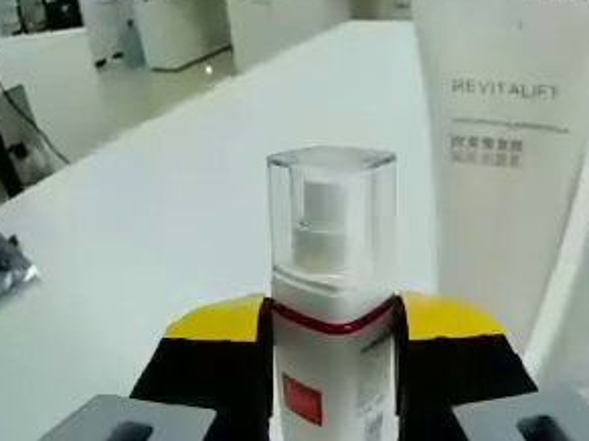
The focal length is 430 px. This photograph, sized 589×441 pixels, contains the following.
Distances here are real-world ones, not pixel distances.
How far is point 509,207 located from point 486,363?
0.192 ft

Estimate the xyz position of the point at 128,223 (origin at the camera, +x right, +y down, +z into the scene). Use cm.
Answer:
(-15.1, 0.9, 37.5)

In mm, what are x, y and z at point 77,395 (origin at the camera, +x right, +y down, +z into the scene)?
(-132, 116, 226)

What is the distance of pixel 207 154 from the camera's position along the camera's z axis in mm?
468

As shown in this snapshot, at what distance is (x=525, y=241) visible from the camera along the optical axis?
123 mm

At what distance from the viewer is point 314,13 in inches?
95.38

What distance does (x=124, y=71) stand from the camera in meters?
3.780

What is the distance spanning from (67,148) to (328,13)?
1.770m

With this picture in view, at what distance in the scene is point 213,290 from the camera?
0.296 metres

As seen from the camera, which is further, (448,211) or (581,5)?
(448,211)

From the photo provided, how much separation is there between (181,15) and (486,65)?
3.750 m

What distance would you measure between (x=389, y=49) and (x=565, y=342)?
2.294 feet

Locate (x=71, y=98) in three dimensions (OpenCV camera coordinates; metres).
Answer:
(-1.087, -0.524, 1.811)

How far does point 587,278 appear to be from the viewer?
0.111m

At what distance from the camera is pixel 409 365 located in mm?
84

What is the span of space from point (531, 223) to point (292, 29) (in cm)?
274.5

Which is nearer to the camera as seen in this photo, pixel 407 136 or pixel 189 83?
pixel 407 136

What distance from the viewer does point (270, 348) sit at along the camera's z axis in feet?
0.343

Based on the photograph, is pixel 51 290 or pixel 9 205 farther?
pixel 9 205

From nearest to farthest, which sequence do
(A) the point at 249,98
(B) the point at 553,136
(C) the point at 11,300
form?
1. (B) the point at 553,136
2. (C) the point at 11,300
3. (A) the point at 249,98

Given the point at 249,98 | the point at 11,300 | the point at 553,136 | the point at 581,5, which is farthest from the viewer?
the point at 249,98

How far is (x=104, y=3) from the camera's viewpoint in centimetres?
369.9
